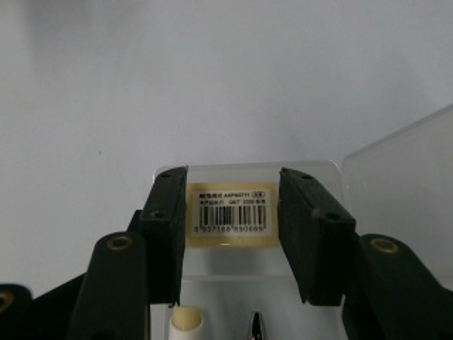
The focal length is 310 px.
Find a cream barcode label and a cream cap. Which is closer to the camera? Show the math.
Cream barcode label: at (232, 216), depth ≈ 9.1 cm
Cream cap: at (186, 322), depth ≈ 11.3 cm
Depths: 9.1 < 11.3
Answer: cream barcode label
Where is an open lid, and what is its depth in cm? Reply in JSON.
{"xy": [425, 191], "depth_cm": 12.9}
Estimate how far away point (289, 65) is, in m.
0.158
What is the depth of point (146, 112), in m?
0.159
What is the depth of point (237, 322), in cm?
12.1
